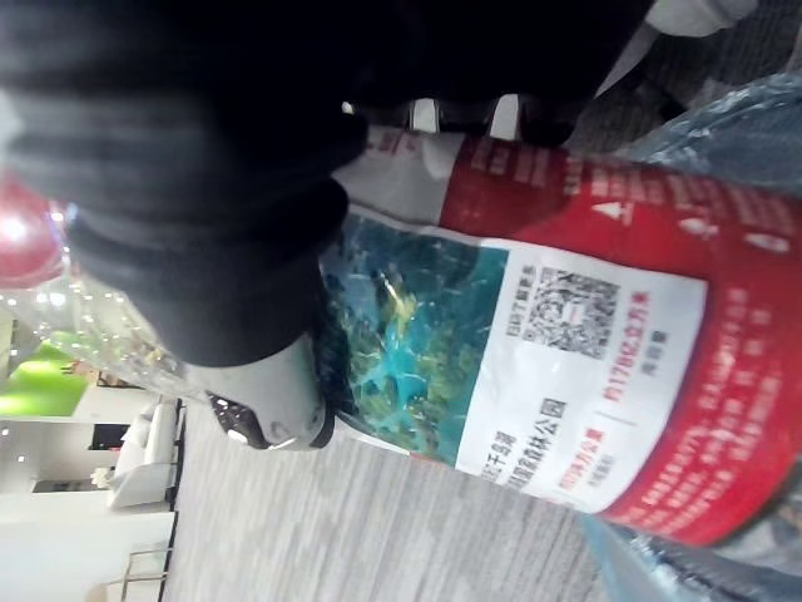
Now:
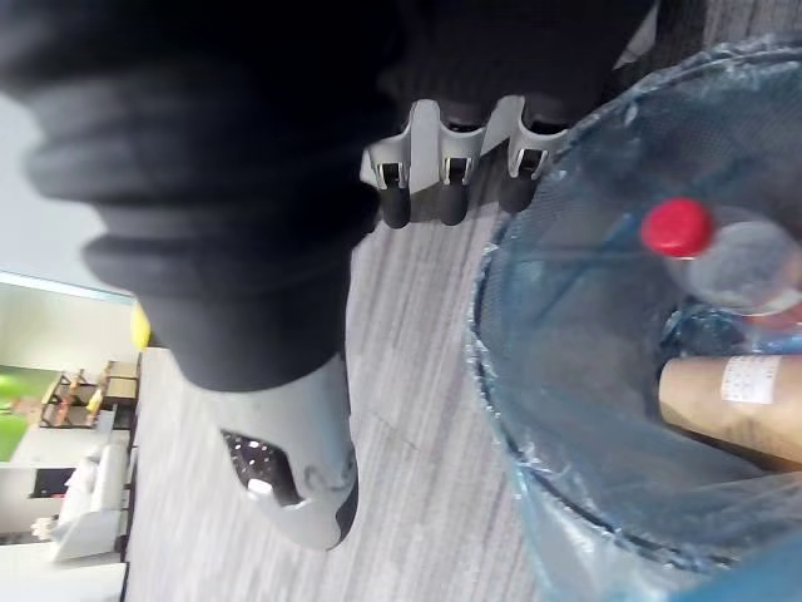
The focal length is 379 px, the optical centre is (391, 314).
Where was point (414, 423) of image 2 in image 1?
hidden
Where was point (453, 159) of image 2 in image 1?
moved
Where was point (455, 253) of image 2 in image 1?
hidden
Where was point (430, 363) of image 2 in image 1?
hidden
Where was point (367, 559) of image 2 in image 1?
[405, 526]
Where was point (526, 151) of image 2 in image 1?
moved
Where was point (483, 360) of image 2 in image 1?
moved
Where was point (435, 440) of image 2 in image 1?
hidden
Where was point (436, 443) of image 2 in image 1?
hidden
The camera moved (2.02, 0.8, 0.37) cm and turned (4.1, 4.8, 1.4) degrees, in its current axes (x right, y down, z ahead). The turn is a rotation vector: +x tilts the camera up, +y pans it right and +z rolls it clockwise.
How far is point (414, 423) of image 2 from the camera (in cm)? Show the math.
Match in image 1: hidden, so can't triangulate
Depth ≈ 65.5 cm
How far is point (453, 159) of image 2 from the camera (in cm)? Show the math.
Match in image 1: it moved, so can't triangulate
Depth ≈ 17.4 cm
